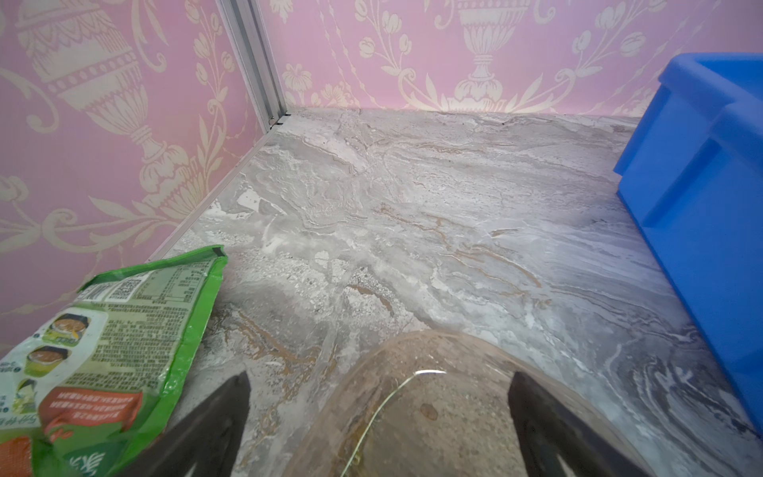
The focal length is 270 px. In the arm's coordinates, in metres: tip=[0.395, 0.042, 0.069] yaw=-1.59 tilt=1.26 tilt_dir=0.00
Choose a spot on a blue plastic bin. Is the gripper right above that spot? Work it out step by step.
Blue plastic bin: pixel (690, 166)
Spot straight below the gripper: (381, 429)
Error right in the image ≈ 0.187 m
Error up in the image ≈ 0.107 m
Image right, in the arm's axes = (cos(yaw), sin(yaw)) = (cos(-1.59), sin(-1.59)) = (-0.019, -1.000)
Image up, in the arm's axes = (-sin(yaw), cos(yaw)) = (1.000, -0.019)
Move = error right × image right + error up × image up = 0.187 × (-0.019, -1.000) + 0.107 × (1.000, -0.019) = (0.103, -0.189) m
Goal = tip + move = (0.395, 0.042) + (0.103, -0.189) = (0.498, -0.147) m
Distance to move = √(0.103² + (-0.189)²) = 0.215 m
Lined up (within 0.02 m)? 0.215 ≥ 0.02, so no
